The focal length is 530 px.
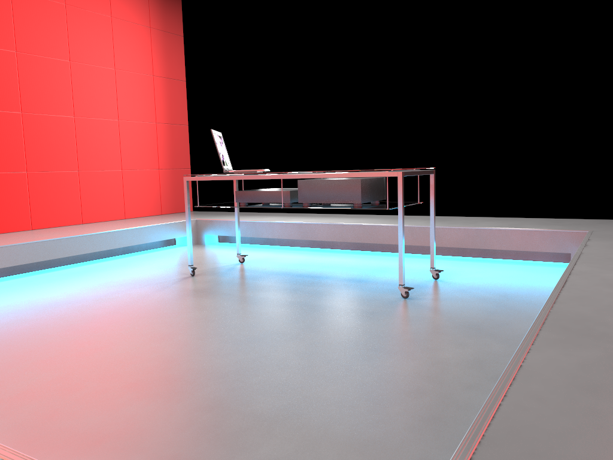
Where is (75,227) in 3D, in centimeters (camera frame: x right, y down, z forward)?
(-206, -2, 475)

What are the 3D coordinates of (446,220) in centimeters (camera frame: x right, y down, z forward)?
(115, -8, 435)

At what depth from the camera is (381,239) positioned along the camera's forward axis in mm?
4196

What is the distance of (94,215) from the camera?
514cm

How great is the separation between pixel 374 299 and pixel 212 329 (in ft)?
2.97

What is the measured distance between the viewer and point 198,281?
3456 millimetres

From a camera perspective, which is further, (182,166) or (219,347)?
(182,166)

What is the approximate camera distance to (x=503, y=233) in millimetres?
3711

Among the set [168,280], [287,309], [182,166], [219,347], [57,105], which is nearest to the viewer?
[219,347]

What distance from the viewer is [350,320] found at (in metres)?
2.46

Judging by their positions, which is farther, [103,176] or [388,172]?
[103,176]

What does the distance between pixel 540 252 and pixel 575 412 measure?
10.1ft

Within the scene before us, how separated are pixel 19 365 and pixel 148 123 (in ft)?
13.3

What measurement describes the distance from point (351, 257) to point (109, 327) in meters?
2.17

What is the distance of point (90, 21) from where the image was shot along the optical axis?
16.5ft

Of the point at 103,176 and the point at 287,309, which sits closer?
the point at 287,309

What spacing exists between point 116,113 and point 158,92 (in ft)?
2.08

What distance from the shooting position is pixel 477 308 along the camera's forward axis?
2606 mm

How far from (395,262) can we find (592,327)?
247 cm

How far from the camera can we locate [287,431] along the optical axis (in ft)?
4.70

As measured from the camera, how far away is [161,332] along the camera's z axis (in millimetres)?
2360

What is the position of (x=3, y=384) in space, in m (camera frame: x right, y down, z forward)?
(-1.04, 0.53, 1.82)

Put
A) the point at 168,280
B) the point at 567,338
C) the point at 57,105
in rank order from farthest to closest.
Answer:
1. the point at 57,105
2. the point at 168,280
3. the point at 567,338
